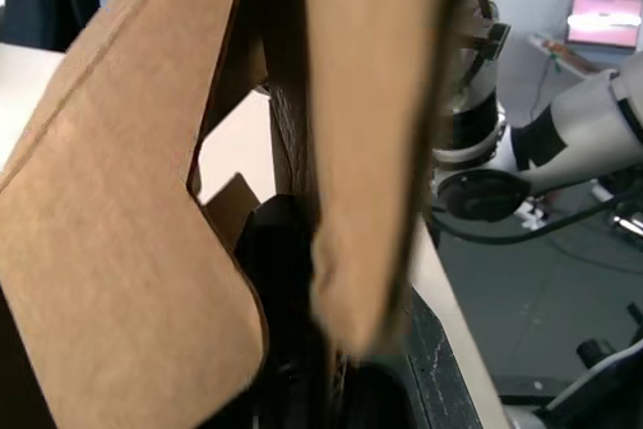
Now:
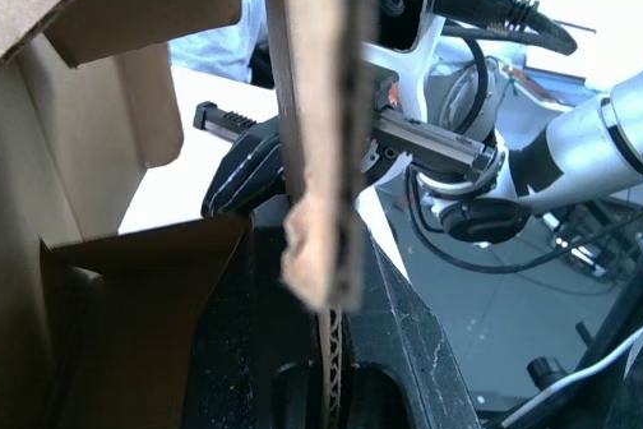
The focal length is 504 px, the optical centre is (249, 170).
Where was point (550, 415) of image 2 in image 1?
[598, 397]
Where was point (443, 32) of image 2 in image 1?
hidden
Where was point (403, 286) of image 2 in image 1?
on the gripper
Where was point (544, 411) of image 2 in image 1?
[591, 393]
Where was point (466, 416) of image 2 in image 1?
on the gripper
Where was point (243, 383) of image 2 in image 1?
moved
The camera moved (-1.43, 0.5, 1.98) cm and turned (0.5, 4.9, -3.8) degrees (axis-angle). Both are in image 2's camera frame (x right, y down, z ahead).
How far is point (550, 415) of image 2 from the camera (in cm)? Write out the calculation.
In image 1: (598, 397)
Lens distortion: too large to triangulate
Depth ≈ 50.5 cm
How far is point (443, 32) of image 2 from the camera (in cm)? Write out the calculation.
In image 1: hidden, so can't triangulate
Depth ≈ 19.7 cm
